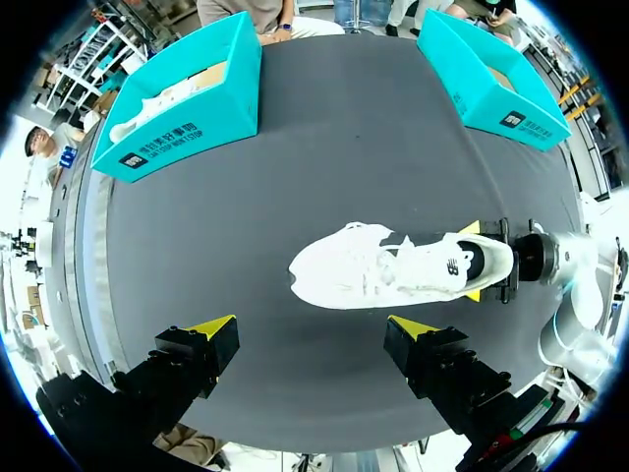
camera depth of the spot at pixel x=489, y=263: 21.4 cm
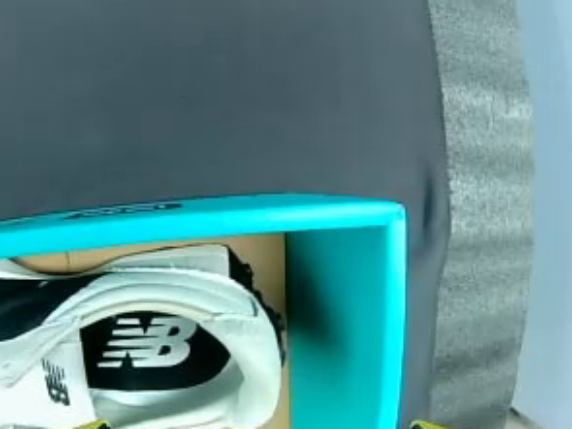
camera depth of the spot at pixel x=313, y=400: 23.9 cm
